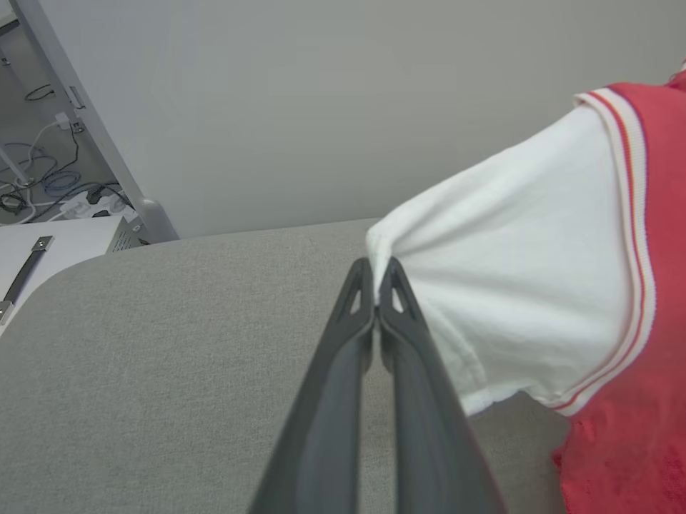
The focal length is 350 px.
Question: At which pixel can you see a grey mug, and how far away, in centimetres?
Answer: No grey mug in this image

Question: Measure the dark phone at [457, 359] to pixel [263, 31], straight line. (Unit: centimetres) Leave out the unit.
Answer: Not in frame

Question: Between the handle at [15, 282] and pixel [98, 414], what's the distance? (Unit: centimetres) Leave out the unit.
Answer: 52.9

